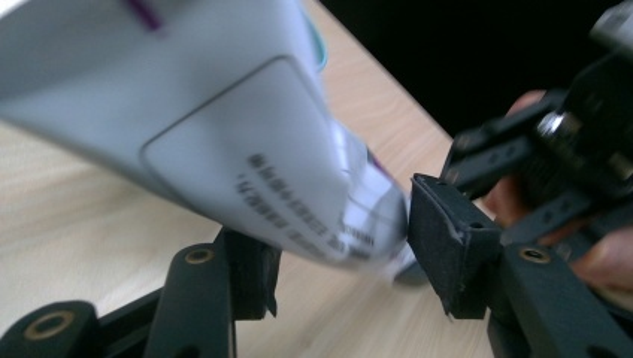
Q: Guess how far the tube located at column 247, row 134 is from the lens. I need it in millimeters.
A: roughly 57 millimeters
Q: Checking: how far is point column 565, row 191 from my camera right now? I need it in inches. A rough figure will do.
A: roughly 6 inches
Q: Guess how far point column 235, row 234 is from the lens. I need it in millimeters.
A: roughly 75 millimeters
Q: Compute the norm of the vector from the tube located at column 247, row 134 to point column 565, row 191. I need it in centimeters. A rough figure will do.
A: roughly 17 centimeters
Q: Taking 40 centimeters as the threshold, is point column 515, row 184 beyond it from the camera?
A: no
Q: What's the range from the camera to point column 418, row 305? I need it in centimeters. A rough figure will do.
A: roughly 24 centimeters
